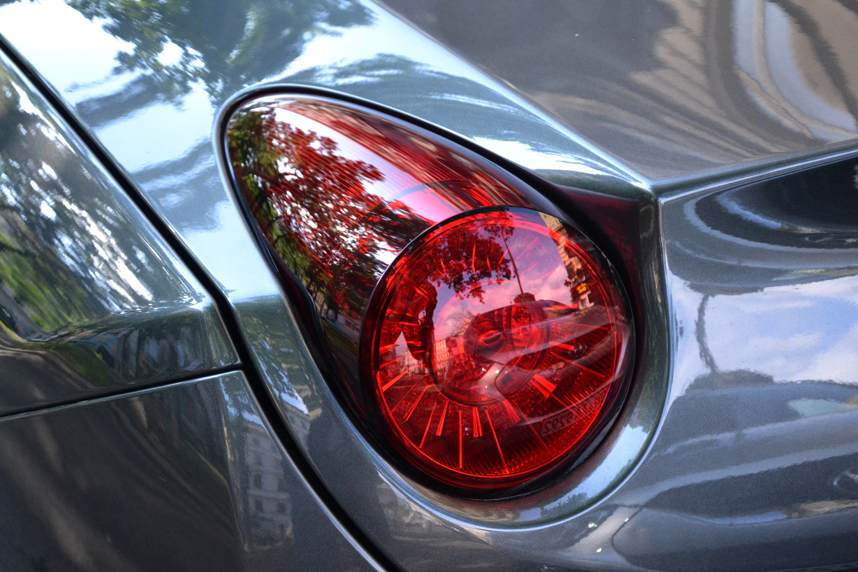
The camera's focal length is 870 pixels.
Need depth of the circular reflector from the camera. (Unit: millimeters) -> Around 478 mm.
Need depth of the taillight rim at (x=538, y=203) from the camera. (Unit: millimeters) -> Around 504 mm.
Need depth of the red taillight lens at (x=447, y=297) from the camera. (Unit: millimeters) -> Around 473 mm.
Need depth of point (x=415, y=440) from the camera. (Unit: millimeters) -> Around 489 mm.
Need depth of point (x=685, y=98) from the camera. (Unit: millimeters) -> Around 545 mm.
